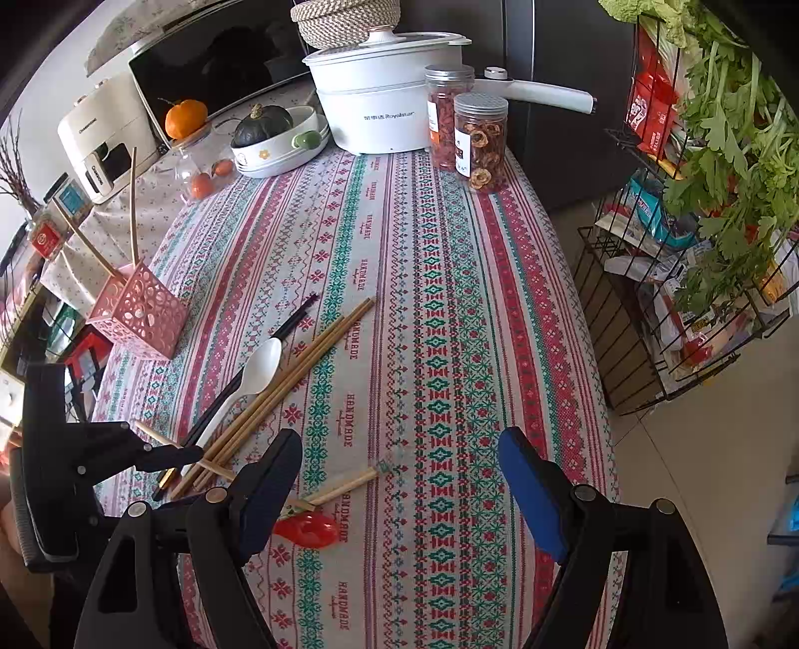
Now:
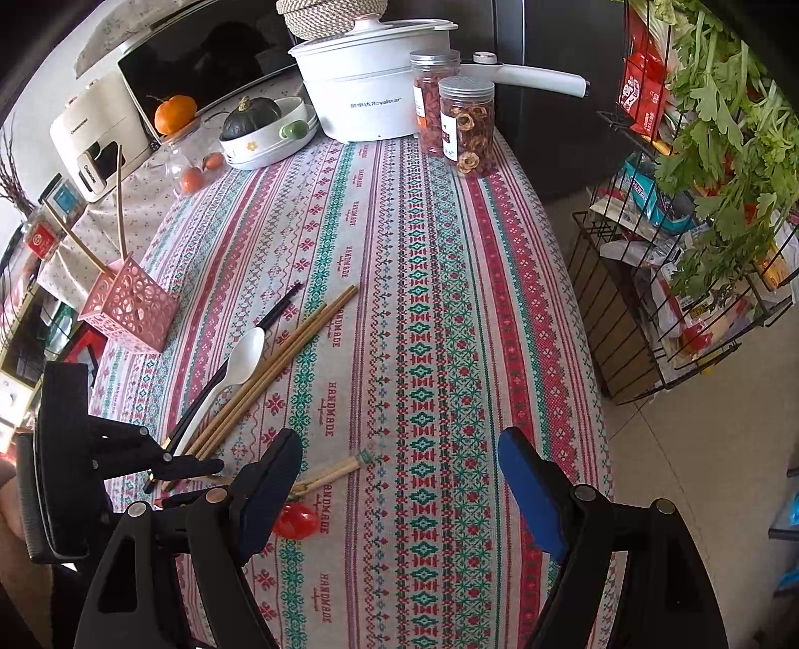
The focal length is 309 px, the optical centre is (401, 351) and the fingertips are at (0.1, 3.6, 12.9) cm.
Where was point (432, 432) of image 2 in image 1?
[450, 442]
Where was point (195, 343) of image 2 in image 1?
[207, 351]
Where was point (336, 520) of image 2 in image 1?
[355, 529]
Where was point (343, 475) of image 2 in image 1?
[361, 485]
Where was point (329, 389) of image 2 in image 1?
[347, 401]
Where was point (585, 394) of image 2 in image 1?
[593, 406]
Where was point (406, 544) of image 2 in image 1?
[425, 551]
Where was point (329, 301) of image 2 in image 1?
[345, 313]
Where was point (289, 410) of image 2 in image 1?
[306, 421]
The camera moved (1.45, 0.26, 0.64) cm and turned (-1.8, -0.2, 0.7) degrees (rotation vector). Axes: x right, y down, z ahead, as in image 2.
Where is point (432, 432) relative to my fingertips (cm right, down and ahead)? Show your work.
In image 1: (450, 442)
Lens distortion: too large to triangulate
Depth ~ 20.2 cm
Right of the camera ~ 2.1 cm
Down from the camera ~ 5.5 cm
From the fingertips = (right, down, depth) - fingertips = (2.1, 5.5, 20.2) - (0.1, 3.6, 12.9) = (2.0, 1.9, 7.3) cm
Between the fingers? no
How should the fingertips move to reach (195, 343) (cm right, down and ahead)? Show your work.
In image 1: (207, 351)
Lens distortion: too large to triangulate
Depth ~ 27.0 cm
Right of the camera ~ -21.6 cm
Down from the camera ~ -0.8 cm
From the fingertips = (right, down, depth) - fingertips = (-21.6, -0.8, 27.0) - (0.1, 3.6, 12.9) = (-21.7, -4.4, 14.1) cm
Between the fingers? no
